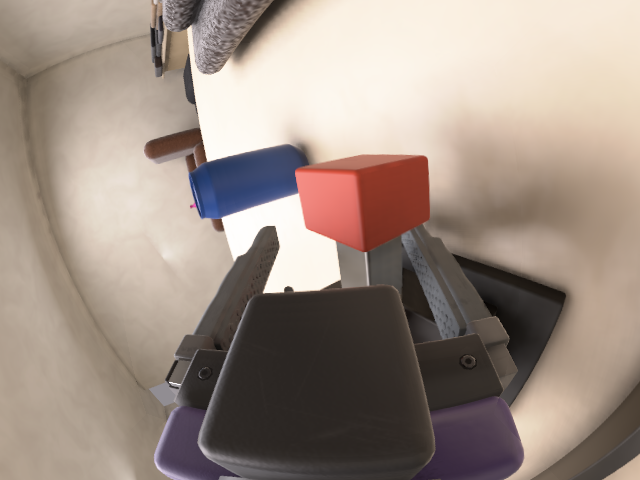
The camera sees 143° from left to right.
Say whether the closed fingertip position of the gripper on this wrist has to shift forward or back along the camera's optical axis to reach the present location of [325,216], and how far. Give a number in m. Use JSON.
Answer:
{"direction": "back", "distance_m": 0.072}

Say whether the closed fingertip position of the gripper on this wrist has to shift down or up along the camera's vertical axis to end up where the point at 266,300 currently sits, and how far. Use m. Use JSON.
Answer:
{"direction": "down", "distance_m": 0.019}

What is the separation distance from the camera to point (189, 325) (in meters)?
3.56

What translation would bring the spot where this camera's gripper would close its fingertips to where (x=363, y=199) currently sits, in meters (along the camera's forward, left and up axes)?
(-0.091, -0.002, 0.006)

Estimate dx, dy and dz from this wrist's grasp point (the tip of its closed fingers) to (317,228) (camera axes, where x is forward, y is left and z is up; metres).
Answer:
(-0.063, 0.013, -0.002)

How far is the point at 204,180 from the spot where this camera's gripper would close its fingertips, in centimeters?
12.9

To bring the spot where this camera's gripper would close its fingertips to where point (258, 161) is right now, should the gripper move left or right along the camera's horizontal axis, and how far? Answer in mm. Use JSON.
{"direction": "left", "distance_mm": 70}

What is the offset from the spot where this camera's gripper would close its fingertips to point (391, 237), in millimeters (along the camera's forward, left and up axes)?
(-79, -14, -6)

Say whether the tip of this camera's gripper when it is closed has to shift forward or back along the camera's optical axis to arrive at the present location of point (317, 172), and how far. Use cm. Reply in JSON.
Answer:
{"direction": "back", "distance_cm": 7.7}

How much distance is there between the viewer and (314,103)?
21.8cm

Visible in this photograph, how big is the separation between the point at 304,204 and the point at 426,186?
0.167 feet

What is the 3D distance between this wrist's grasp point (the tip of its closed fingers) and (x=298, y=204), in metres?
0.16

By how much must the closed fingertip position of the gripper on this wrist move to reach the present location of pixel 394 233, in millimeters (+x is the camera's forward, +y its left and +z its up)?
(-78, -15, -4)

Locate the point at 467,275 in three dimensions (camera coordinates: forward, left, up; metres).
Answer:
(0.133, -0.087, -0.021)

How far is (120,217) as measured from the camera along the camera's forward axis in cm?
267.5

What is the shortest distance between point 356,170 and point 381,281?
52 mm

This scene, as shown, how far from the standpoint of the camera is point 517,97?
0.275ft

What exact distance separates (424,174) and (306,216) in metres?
0.05

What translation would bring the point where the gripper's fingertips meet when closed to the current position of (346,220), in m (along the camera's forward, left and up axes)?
(-0.082, 0.003, 0.000)

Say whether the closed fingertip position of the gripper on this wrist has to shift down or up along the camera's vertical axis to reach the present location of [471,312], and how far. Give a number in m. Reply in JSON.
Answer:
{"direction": "down", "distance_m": 0.031}
